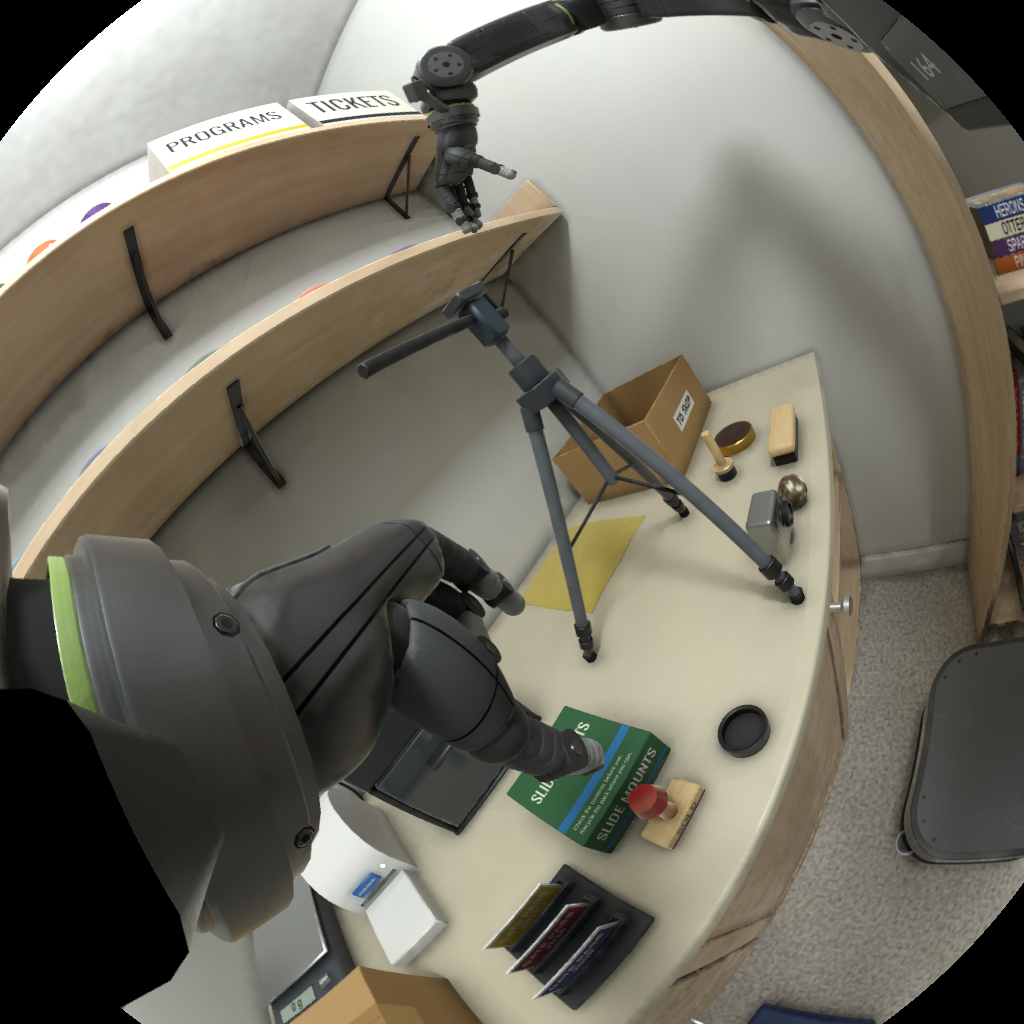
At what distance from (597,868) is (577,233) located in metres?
1.133

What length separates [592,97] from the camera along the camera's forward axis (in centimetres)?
45.0

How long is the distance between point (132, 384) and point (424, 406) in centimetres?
60.8

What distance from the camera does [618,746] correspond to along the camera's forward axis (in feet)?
0.964

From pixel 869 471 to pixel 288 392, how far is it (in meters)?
1.325

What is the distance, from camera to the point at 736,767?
237 mm

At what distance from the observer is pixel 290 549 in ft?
1.857

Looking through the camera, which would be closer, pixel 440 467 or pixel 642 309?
pixel 440 467

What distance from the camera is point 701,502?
0.324 m

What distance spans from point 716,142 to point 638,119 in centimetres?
16.9

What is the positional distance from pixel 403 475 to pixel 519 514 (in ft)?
0.883

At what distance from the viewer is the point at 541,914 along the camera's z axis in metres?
0.201

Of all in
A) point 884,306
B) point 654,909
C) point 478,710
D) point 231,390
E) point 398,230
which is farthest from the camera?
point 398,230

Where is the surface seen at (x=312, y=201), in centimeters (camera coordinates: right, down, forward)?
(-45.2, -70.4, 57.5)

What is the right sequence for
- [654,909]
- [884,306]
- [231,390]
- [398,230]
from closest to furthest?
[654,909]
[231,390]
[884,306]
[398,230]

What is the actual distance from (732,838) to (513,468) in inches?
30.24

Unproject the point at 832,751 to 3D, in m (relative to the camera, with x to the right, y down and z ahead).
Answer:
(0.598, 0.447, 0.428)

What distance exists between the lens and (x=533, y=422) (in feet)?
1.218

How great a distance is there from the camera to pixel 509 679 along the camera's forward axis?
56.9cm

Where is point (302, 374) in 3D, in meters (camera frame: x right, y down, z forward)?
(-0.341, -0.224, 0.529)

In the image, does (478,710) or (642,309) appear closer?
(478,710)

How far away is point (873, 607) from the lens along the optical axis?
2.540ft

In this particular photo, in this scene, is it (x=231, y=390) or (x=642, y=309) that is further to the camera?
(x=642, y=309)
